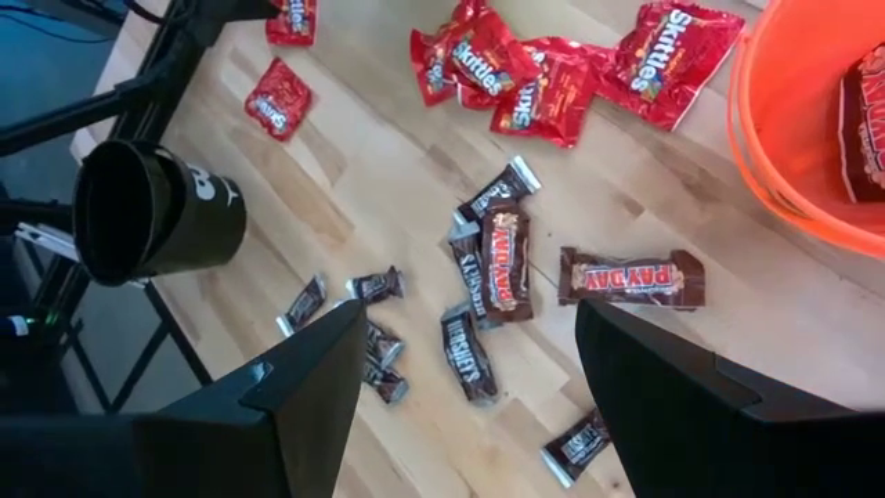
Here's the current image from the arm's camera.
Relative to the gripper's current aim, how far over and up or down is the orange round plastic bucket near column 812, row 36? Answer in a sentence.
Jog 185 millimeters right and 77 millimeters up.
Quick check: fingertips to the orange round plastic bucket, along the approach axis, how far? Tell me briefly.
The orange round plastic bucket: 162 millimeters.
